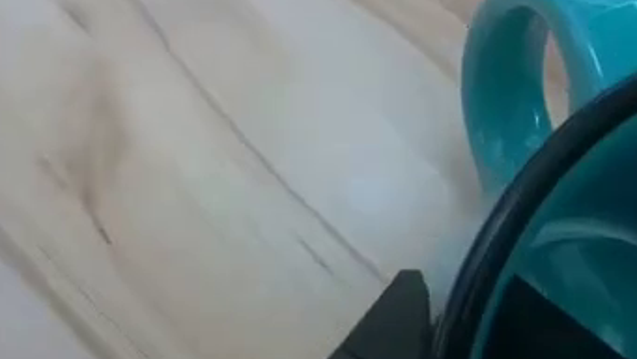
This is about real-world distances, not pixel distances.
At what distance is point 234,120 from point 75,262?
0.062 metres

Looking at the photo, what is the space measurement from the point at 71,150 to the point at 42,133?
1.1 centimetres

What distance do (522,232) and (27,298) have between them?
0.154m

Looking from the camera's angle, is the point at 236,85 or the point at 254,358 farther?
the point at 236,85

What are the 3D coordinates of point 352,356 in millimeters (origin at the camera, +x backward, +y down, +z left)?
(-72, 21, -4)

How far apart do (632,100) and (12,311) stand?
0.171 metres

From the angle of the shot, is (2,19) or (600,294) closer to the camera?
(600,294)

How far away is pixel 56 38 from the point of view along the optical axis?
0.202m

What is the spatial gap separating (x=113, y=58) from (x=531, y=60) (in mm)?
131

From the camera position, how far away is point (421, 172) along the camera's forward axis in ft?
0.597

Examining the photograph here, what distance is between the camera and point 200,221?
0.183 metres

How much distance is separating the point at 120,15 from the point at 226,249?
0.085 m

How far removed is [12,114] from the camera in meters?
0.196

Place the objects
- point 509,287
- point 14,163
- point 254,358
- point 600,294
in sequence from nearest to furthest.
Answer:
point 509,287 → point 600,294 → point 254,358 → point 14,163

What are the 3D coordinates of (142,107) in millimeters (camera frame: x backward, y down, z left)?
(-194, -22, 53)

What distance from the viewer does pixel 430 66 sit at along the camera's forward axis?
0.191 m

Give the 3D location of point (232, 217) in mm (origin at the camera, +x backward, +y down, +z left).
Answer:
(-183, 11, 25)

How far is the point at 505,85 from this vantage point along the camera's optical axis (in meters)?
0.138

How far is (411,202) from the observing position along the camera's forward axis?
0.180 meters

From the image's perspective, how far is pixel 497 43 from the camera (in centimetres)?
13.0

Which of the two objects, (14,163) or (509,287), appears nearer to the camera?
(509,287)

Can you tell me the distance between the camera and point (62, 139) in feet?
0.633

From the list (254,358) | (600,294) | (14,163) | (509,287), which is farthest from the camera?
(14,163)
